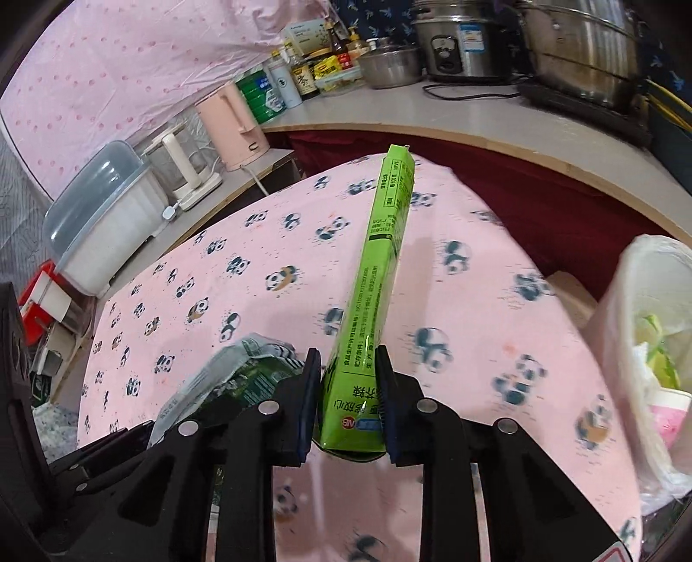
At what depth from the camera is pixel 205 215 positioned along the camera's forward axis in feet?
1.750

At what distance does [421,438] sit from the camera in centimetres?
6.7

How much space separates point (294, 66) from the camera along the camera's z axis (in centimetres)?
67.9

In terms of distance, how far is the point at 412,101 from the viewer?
439mm

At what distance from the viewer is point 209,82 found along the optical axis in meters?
0.608

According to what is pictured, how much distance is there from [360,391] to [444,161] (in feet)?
1.307

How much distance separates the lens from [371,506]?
12.2cm

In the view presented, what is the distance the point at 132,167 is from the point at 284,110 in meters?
0.538

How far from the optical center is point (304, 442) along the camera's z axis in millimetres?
70

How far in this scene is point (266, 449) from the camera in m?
0.063

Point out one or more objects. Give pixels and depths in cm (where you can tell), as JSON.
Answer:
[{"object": "counter", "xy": [476, 117], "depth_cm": 32.1}, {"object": "white bag", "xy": [640, 359]}, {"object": "pink kettle", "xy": [234, 126], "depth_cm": 56.5}, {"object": "clear lid", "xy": [95, 181]}, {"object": "long green carton", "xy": [381, 277], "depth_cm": 10.2}, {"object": "pouch", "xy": [234, 372], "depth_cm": 15.0}]

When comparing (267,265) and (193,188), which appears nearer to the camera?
(267,265)

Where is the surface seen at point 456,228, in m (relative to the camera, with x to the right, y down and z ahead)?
(0.097, -0.056, 0.222)

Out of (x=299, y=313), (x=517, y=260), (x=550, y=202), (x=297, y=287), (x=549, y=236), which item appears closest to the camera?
(x=517, y=260)

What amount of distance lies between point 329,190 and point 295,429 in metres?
0.313

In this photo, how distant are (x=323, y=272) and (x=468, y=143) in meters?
0.266

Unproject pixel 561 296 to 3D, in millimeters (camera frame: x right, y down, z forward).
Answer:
(402, 11, 386)

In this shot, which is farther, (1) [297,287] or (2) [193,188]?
(2) [193,188]
